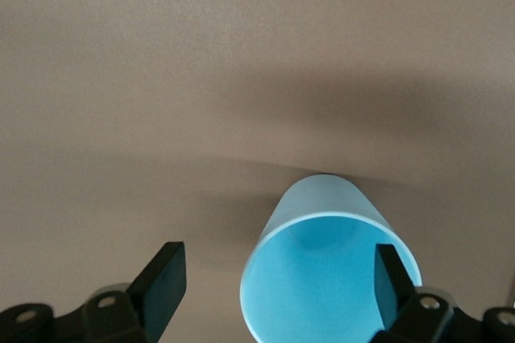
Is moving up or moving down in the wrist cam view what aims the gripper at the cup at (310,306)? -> down
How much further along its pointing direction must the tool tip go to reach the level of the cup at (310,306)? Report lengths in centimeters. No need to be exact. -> about 2 centimetres
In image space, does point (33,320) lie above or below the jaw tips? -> below
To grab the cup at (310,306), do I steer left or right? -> right
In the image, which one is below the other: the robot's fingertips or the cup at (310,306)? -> the cup at (310,306)
